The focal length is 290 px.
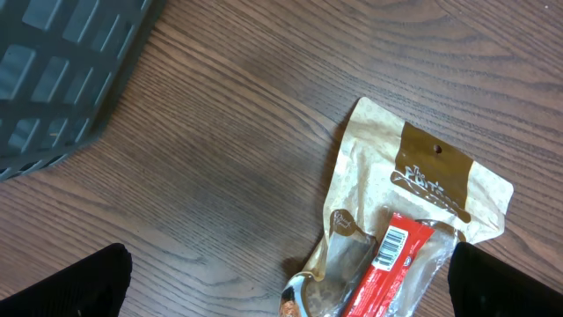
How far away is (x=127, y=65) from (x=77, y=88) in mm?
59

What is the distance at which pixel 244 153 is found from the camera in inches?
9.78

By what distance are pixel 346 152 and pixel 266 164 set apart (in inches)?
2.75

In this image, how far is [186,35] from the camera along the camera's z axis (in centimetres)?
24.0

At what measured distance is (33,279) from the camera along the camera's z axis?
265mm

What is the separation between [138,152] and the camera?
25.0 centimetres

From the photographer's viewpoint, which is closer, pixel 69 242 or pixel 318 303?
pixel 318 303

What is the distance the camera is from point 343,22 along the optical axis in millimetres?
237

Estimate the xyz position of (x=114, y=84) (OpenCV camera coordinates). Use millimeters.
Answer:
(-128, -56, 216)

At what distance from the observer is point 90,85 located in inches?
7.15

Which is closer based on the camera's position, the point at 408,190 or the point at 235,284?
the point at 408,190

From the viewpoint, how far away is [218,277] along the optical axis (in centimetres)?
26.0

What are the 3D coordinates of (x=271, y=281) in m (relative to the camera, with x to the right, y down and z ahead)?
(-0.010, 0.111, 0.259)

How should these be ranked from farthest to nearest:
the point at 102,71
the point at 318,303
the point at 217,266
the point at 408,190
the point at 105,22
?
the point at 217,266 > the point at 318,303 > the point at 408,190 > the point at 102,71 > the point at 105,22

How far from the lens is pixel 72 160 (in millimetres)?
252

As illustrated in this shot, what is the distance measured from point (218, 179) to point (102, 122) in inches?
4.17

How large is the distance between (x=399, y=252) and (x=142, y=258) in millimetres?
221

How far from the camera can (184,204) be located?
10.00 inches

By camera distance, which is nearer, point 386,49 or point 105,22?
point 105,22

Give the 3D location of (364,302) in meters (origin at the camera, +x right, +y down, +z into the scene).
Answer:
(0.062, 0.107, 0.213)

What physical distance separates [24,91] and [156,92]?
0.114 meters

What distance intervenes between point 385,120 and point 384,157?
41 mm

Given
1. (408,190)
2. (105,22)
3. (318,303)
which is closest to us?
(105,22)
